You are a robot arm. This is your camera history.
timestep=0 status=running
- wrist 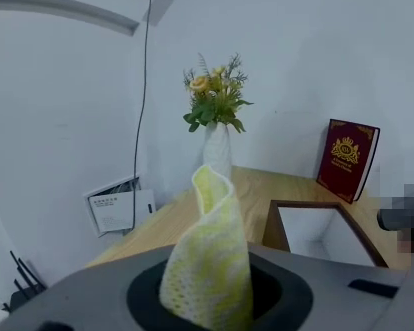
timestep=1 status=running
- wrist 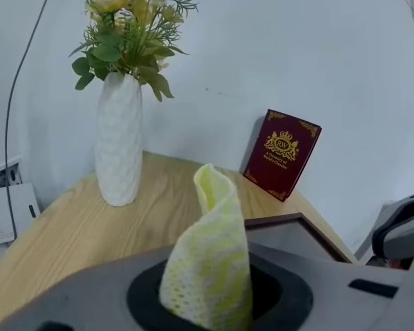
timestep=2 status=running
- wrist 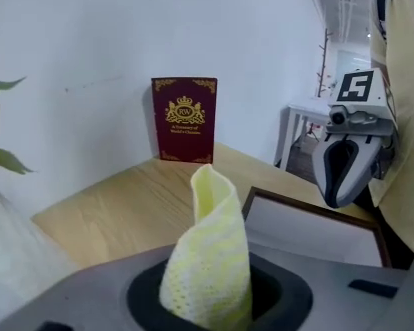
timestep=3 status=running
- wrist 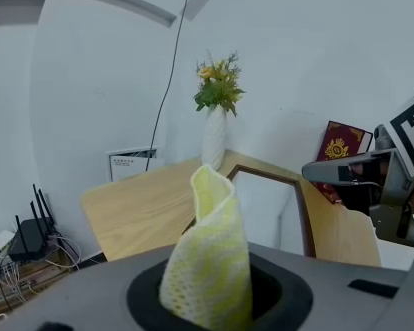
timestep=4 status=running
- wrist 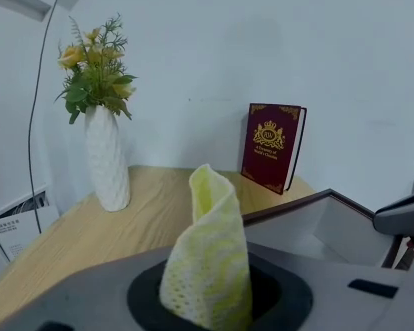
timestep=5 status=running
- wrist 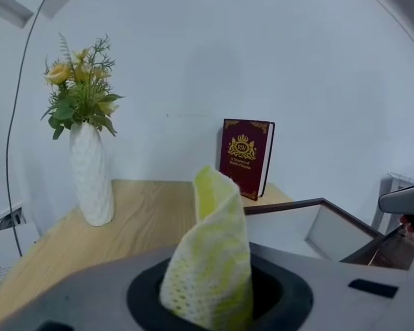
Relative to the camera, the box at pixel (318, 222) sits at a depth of 0.225 metres.
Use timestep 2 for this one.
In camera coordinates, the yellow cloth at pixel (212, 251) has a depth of 0.070 metres.
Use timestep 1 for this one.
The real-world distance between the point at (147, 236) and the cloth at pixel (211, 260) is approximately 0.168 metres.
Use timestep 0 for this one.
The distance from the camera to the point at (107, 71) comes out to 0.543 metres.
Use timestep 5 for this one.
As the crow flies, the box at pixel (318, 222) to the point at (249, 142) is 0.259 metres.
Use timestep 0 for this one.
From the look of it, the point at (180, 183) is 0.792 metres from the camera.
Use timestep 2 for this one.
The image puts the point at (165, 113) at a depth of 0.358 metres.
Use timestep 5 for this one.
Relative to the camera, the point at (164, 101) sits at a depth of 0.470 metres.
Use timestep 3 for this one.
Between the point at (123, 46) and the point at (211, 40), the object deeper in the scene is the point at (211, 40).
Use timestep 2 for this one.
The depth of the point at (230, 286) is 0.066 metres.
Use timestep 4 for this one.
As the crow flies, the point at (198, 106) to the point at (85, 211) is 0.413 metres.
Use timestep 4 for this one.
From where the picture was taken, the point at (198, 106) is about 0.458 metres away.
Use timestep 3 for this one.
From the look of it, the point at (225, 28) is 0.594 metres from the camera.
